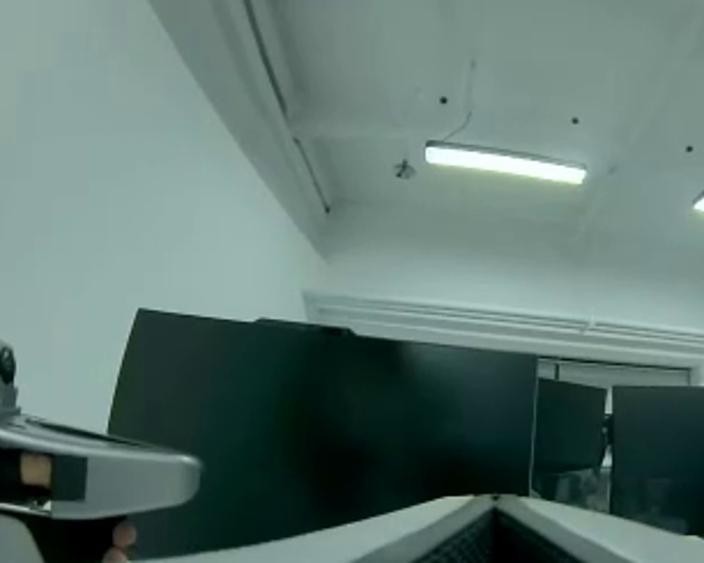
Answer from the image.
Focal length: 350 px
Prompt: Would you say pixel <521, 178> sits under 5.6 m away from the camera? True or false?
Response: true

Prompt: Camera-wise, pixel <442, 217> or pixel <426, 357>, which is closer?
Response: pixel <426, 357>

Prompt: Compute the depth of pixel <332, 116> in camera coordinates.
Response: 3.18 m

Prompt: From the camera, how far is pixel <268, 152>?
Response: 3.09 m

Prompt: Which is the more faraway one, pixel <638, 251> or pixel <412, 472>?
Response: pixel <638, 251>

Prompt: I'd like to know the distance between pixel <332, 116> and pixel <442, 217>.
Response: 1.62 m

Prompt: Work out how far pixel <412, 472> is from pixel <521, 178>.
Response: 3.45 m

